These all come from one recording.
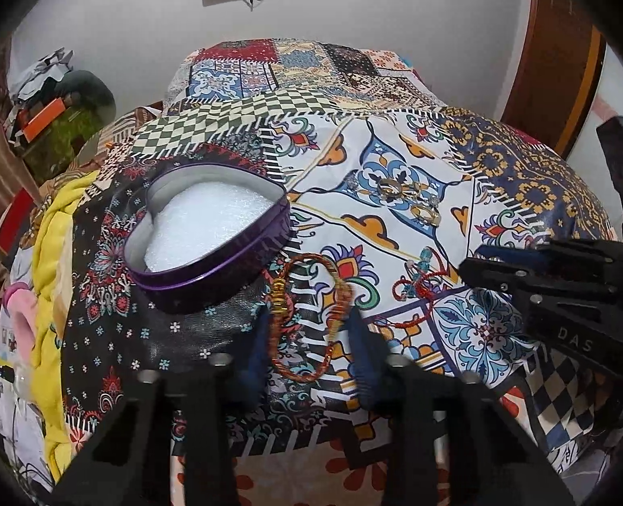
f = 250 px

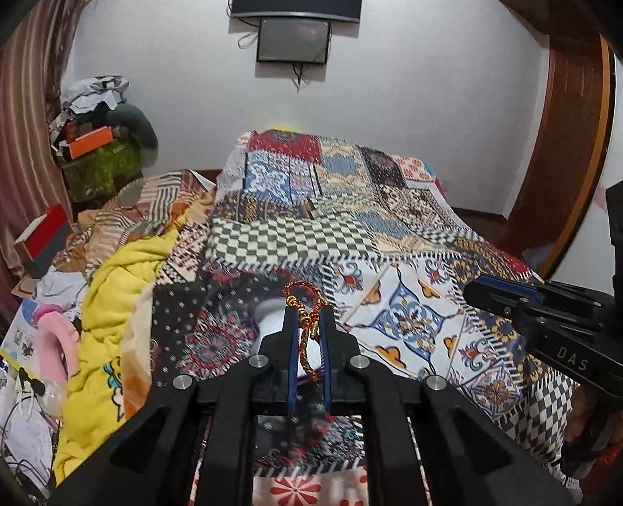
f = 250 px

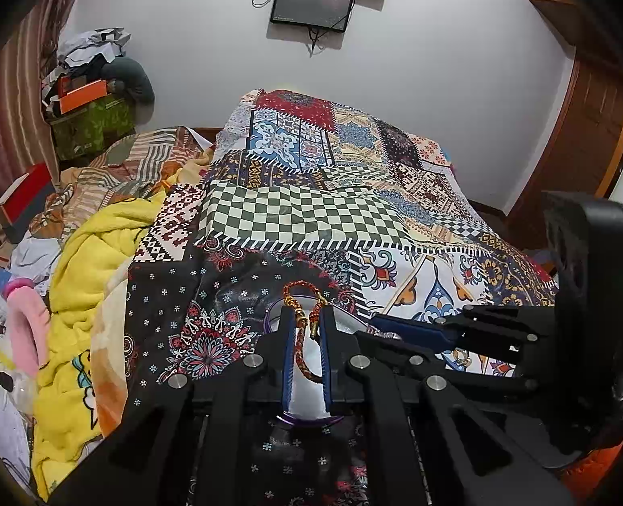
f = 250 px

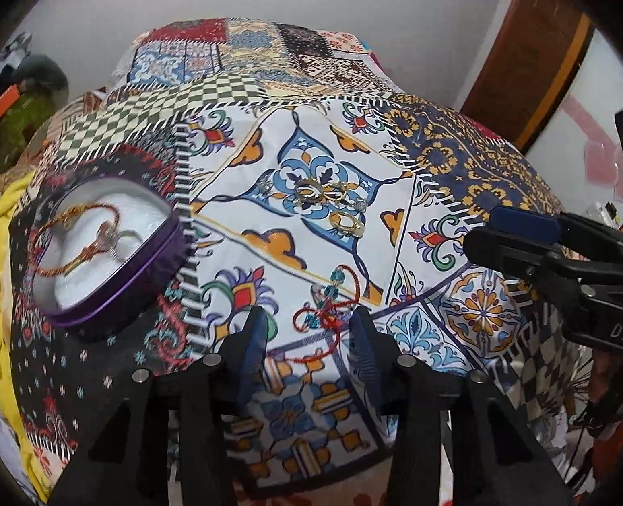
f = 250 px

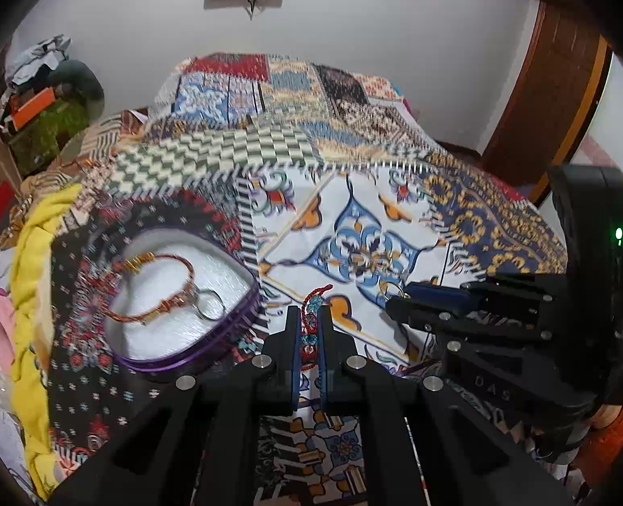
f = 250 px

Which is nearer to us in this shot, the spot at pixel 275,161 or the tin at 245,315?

the tin at 245,315

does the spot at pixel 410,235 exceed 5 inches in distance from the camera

yes

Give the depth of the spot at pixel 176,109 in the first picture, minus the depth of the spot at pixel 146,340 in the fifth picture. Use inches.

10 inches

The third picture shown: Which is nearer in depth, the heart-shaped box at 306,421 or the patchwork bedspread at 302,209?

the heart-shaped box

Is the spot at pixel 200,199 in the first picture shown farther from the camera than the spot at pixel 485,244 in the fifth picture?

no

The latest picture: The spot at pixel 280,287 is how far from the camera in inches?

approximately 7 inches

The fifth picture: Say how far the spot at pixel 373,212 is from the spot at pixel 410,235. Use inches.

approximately 2 inches

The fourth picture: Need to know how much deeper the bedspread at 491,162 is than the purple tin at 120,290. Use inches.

approximately 4 inches

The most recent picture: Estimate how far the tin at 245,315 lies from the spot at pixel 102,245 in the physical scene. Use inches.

approximately 6 inches

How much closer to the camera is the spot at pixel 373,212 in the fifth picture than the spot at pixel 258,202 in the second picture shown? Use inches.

13 inches

